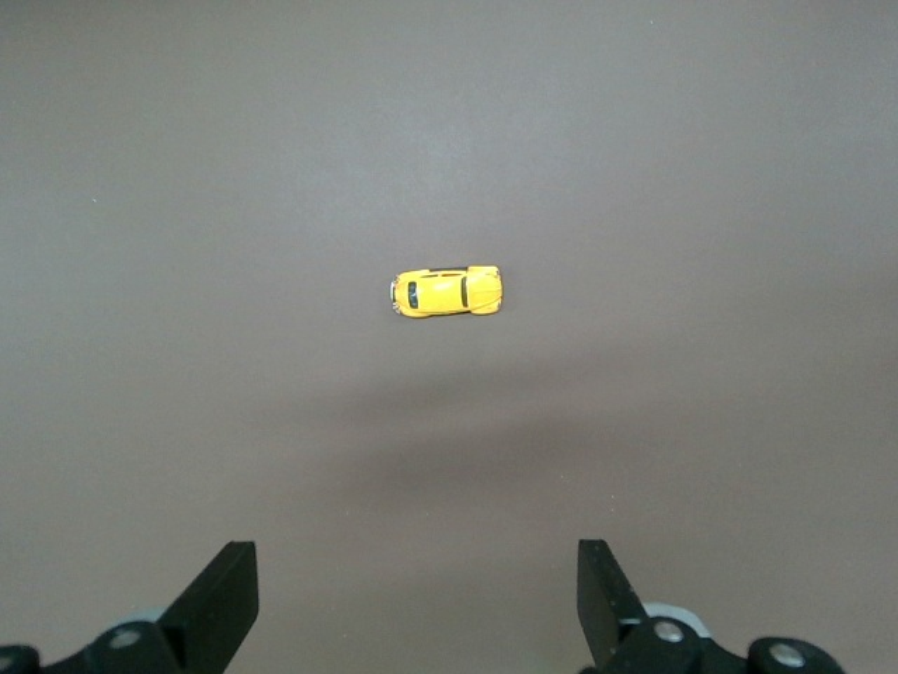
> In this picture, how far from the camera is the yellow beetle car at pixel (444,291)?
52.3 cm
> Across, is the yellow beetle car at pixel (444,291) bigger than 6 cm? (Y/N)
N
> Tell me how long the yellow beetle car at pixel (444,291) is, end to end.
10.8 cm
